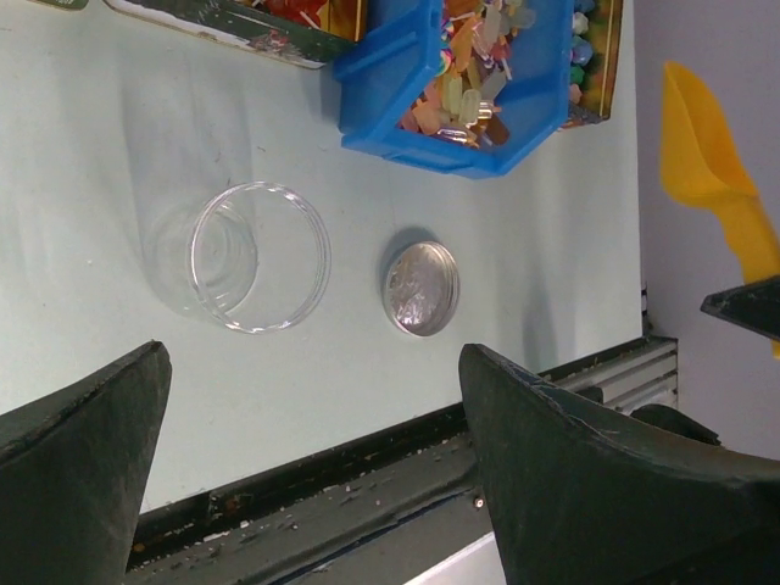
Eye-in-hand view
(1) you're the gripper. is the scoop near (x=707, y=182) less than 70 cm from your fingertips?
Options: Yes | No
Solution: Yes
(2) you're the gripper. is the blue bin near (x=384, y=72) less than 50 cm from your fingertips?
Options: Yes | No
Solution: Yes
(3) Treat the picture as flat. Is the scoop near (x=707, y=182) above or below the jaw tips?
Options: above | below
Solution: above
